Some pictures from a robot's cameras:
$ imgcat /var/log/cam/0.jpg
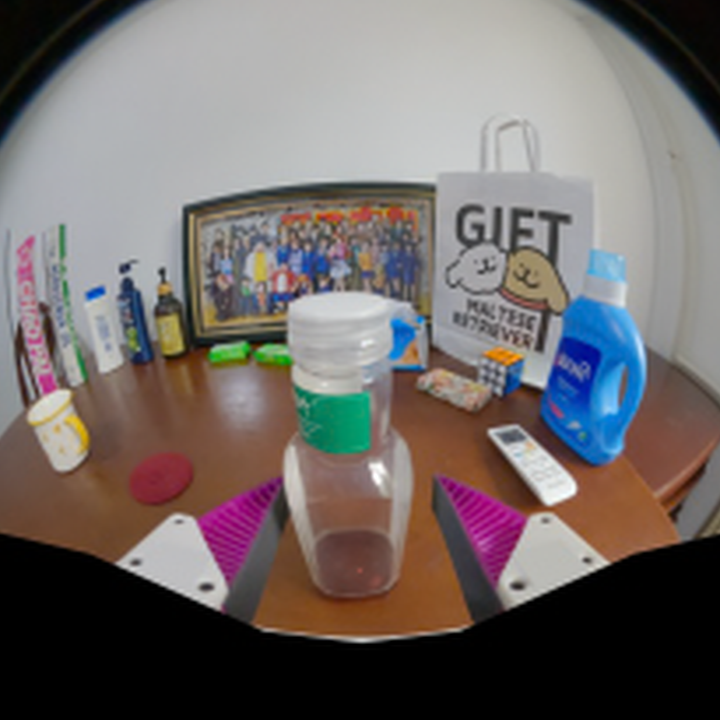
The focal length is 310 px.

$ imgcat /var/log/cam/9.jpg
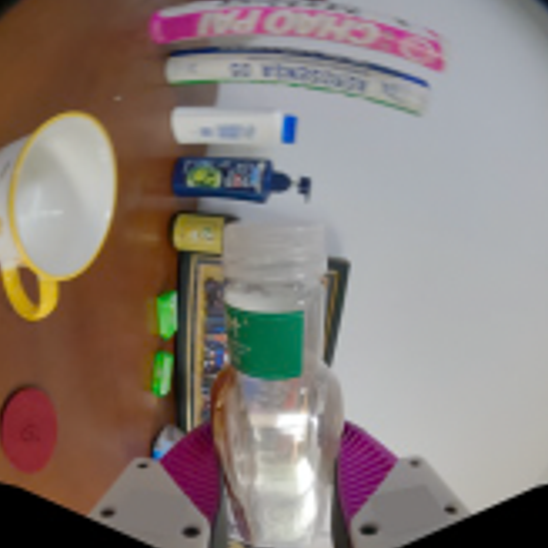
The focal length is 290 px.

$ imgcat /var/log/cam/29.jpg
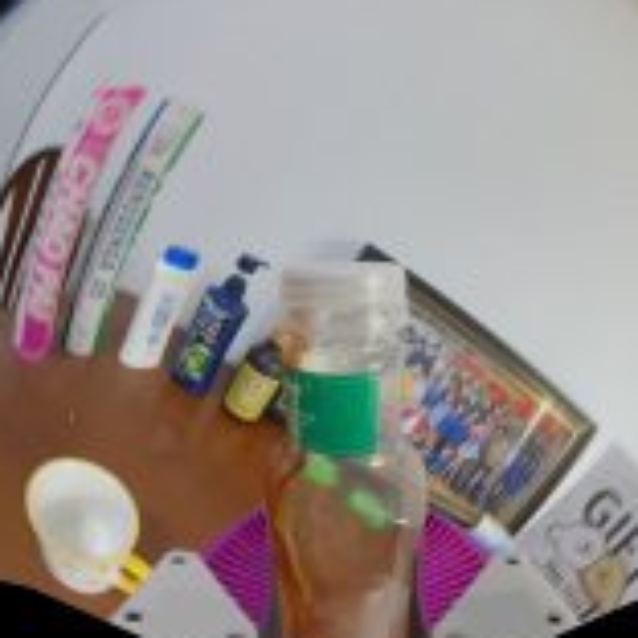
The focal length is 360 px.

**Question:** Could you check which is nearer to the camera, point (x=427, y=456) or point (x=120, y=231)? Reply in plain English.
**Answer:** That would be point (x=120, y=231).

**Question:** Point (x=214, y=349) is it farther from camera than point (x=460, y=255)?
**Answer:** nope

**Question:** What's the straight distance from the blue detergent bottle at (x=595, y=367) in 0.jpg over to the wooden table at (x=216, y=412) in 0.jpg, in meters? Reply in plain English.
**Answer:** Looks like 0.499 m.

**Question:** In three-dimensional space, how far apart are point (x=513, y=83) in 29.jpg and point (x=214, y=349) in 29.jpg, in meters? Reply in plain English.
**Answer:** ~0.764 m

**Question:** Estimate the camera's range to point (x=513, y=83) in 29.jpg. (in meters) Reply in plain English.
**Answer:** About 0.522 m.

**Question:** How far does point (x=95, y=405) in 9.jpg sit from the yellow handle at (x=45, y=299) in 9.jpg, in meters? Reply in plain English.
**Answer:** approx 0.232 m

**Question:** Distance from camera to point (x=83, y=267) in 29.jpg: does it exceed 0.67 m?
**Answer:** nope

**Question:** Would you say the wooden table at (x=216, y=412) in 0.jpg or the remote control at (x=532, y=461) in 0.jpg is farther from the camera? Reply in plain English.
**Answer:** Farther: the wooden table

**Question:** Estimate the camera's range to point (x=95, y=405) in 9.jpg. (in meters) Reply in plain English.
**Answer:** Point (x=95, y=405) in 9.jpg sits about 0.291 m away.

